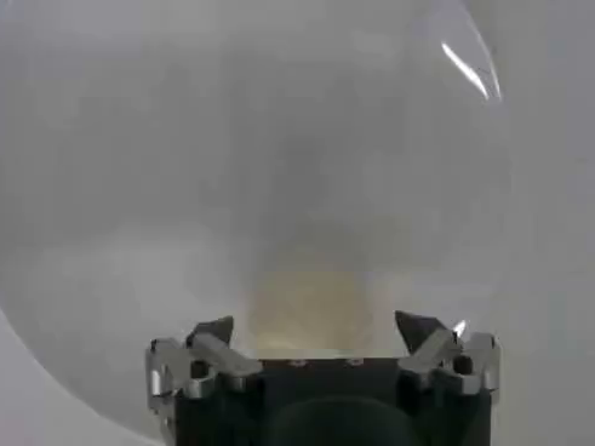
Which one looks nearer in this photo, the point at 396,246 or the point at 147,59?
the point at 147,59

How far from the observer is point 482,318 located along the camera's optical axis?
0.28 m

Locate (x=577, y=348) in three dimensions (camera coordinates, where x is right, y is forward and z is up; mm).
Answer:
(226, 314, -101)

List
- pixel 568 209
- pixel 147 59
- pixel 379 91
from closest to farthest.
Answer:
1. pixel 147 59
2. pixel 379 91
3. pixel 568 209

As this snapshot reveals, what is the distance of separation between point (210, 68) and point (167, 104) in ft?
0.10

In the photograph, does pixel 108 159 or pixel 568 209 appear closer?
pixel 108 159

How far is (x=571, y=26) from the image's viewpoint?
11.24 inches

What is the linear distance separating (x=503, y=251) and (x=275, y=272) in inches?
6.58

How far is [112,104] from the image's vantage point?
0.684 ft

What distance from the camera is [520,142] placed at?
0.28 meters

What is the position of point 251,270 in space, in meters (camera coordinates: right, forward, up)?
(-0.028, 0.238, -0.029)

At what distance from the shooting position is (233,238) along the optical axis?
23.4cm

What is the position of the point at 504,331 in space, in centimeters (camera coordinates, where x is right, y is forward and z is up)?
(15.5, 29.2, -8.1)

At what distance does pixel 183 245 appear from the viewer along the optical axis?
22.7cm

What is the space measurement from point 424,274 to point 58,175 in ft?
0.74

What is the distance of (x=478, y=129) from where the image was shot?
258 mm

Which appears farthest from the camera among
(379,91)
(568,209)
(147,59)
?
(568,209)

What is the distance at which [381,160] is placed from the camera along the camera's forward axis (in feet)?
0.83

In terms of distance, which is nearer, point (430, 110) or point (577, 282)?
point (430, 110)

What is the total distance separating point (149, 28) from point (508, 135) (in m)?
0.24

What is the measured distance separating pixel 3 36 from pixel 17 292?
0.12 metres

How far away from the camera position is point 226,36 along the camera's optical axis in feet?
0.72

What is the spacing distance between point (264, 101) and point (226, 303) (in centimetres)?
12.1
